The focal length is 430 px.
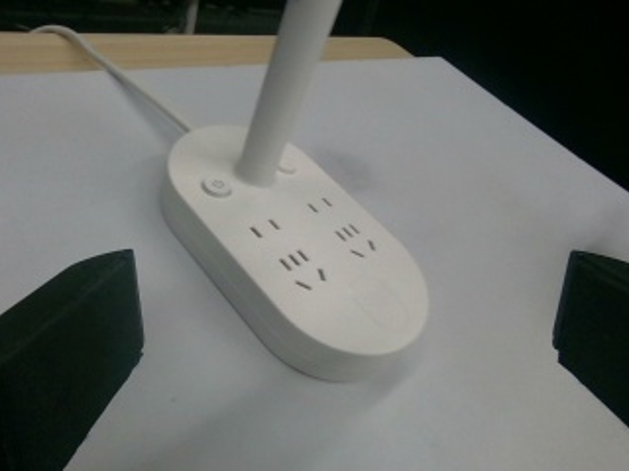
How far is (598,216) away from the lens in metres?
0.460

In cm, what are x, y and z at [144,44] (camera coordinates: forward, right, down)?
(40.8, -16.5, -18.5)

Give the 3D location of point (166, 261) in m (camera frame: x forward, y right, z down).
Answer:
(0.226, -0.079, 0.014)

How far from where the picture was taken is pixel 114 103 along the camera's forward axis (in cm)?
29.9

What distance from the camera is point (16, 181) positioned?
8.92 inches

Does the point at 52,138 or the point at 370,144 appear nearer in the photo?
the point at 52,138

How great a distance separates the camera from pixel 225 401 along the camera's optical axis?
18.8cm

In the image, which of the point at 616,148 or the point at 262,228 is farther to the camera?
the point at 616,148

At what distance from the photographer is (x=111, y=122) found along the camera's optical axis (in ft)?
0.935

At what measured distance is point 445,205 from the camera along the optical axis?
14.42 inches

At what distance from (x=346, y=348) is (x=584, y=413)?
0.176m

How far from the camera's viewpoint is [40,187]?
0.229 meters

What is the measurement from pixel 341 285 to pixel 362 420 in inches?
2.60

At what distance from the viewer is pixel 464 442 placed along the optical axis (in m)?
0.218

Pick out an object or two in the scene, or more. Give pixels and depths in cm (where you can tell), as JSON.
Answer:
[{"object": "small round button", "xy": [215, 185], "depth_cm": 23.2}, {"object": "white cord", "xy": [130, 85]}]

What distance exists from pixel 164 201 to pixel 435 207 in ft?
0.725

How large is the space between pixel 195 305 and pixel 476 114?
0.454 metres

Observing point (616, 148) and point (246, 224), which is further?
point (616, 148)
